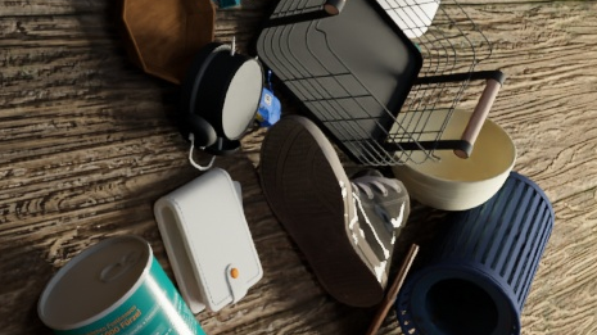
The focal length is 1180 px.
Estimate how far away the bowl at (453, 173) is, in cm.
138.5
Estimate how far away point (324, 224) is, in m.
1.171
